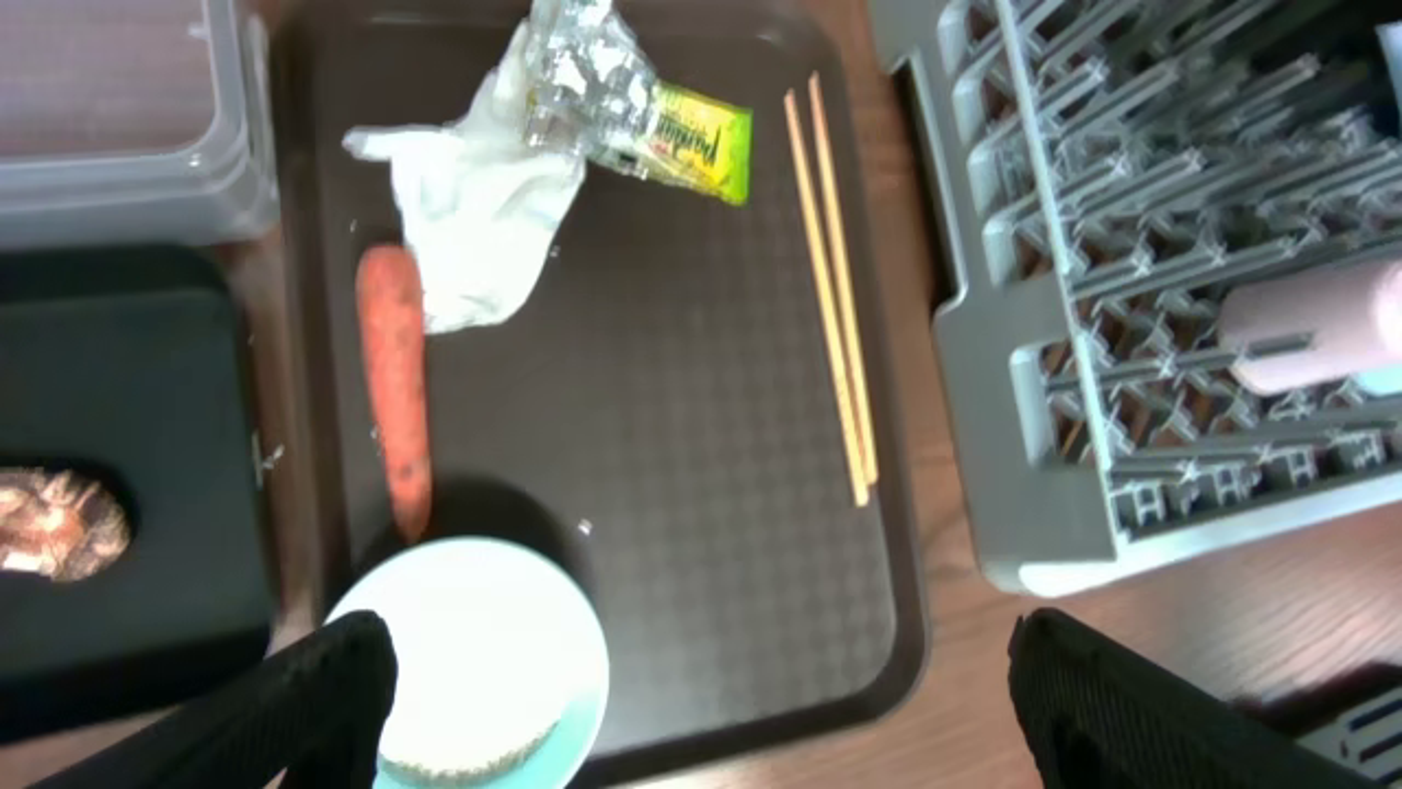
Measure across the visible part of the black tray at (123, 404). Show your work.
True size ≈ 19.3 cm
Opposite edges: (138, 250), (138, 711)
Size in pixels = 711 − 250 = 461 px
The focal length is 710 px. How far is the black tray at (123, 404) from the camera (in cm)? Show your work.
Depth = focal length × true size ÷ size in pixels = 710 × 19.3 ÷ 461 = 29.7 cm
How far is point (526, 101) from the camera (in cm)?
34.6
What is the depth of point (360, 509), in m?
0.33
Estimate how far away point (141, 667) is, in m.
0.30
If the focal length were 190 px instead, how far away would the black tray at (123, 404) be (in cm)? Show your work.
Depth = focal length × true size ÷ size in pixels = 190 × 19.3 ÷ 461 = 8.0 cm
